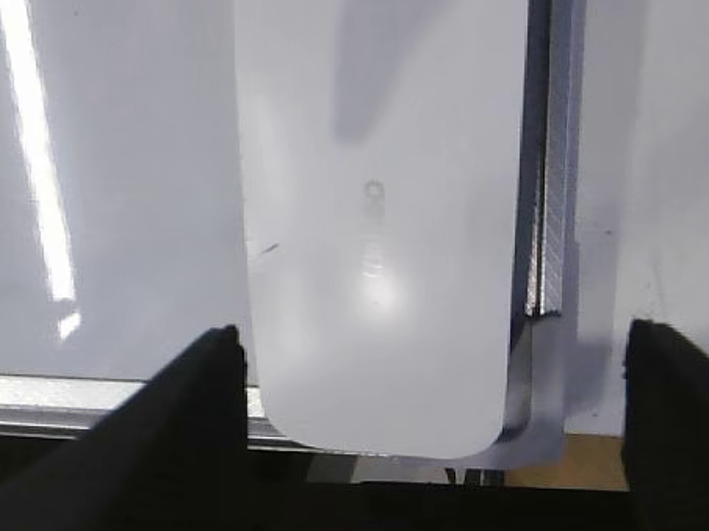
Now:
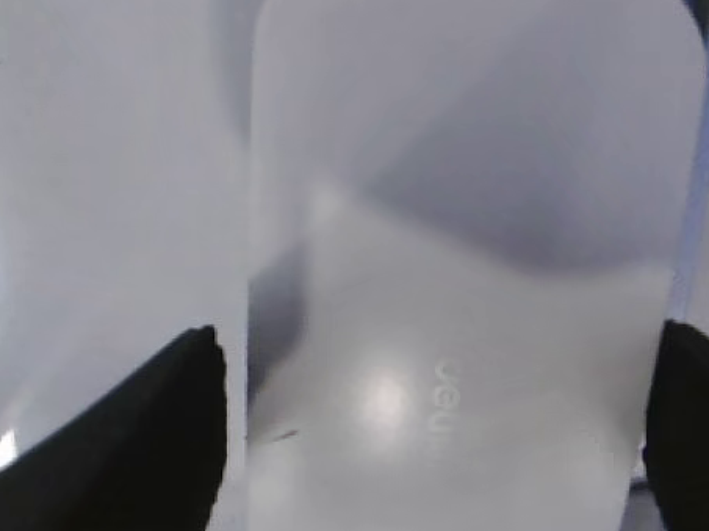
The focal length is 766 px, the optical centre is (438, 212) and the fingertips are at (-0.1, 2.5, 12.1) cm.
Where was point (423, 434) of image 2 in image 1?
[361, 233]
